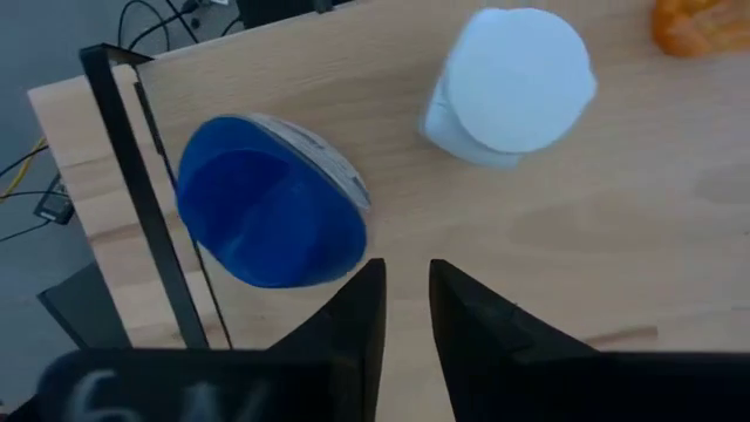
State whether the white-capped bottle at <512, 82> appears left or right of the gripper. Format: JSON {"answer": "right"}
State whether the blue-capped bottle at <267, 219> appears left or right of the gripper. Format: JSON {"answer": "left"}
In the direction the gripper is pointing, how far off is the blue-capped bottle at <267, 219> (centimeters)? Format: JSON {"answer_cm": 0.9}
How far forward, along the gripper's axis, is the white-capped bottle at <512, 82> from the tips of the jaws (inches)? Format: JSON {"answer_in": 0.5}
